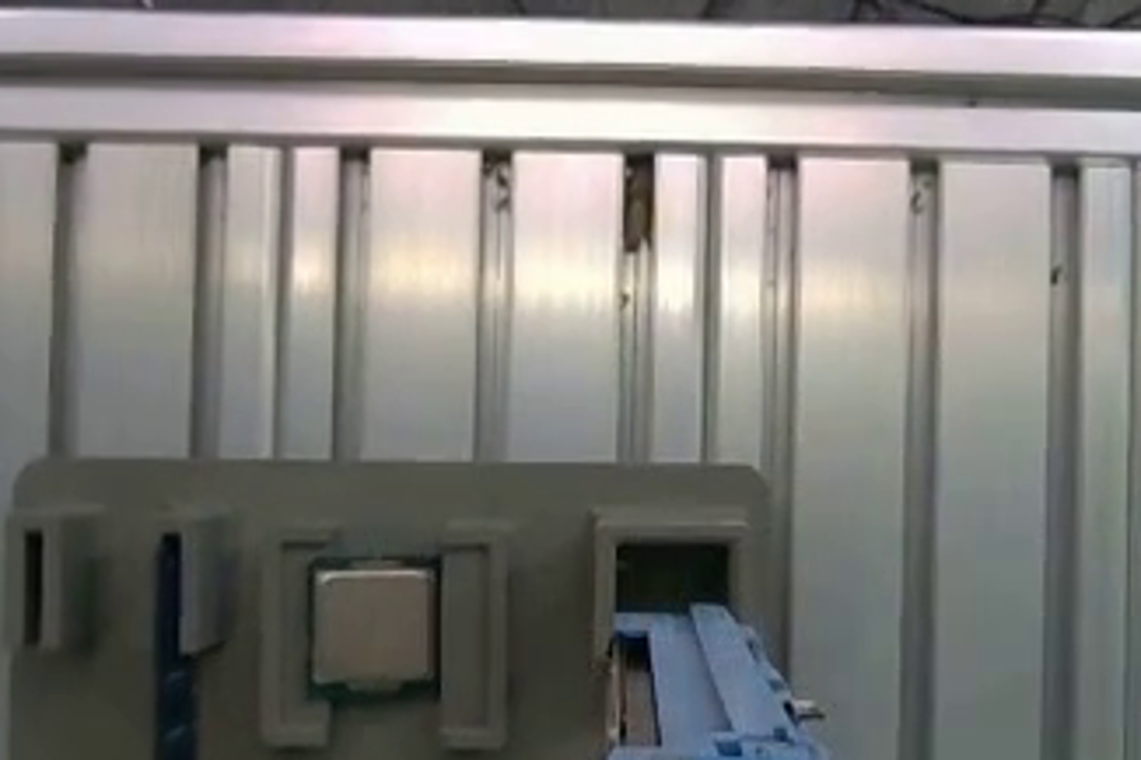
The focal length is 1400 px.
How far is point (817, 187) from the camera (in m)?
0.389
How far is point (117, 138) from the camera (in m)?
0.392
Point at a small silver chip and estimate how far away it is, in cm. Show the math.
Position in the image: (372, 611)
Opposite edges: (374, 565), (374, 691)
Span in pixels = 691 − 565 = 126 px
True span ≈ 3.3 cm
Depth = focal length × true span ÷ span in pixels = 1400 × 3.3 ÷ 126 = 36.7 cm
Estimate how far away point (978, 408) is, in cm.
38.8
